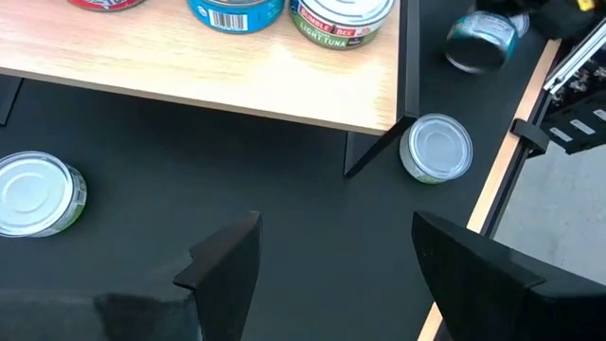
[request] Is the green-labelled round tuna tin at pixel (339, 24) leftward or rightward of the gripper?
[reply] right
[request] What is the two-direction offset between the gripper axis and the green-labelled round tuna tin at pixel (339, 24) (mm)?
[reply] right: 15 millimetres, up: 83 millimetres
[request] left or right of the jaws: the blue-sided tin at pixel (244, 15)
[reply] left
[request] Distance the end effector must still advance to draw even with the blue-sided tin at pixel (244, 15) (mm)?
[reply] 160 millimetres
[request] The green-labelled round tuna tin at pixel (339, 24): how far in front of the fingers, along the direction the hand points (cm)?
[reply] 15.9 centimetres
